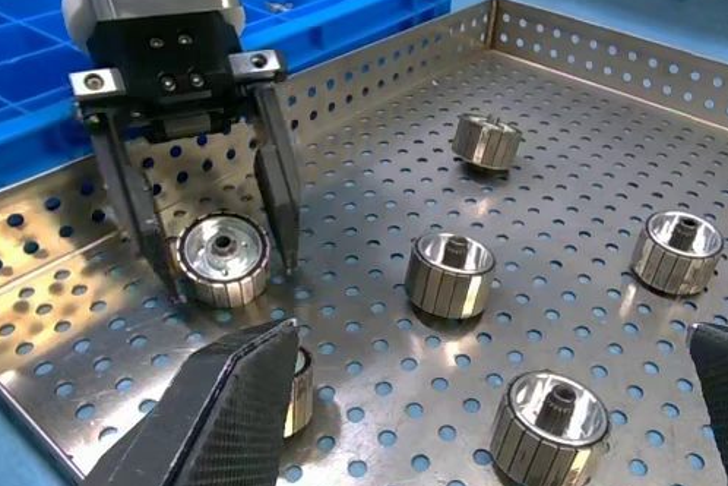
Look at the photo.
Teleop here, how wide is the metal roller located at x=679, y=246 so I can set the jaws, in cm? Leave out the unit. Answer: 3.5
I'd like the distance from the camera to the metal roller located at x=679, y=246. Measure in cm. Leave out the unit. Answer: 25.8
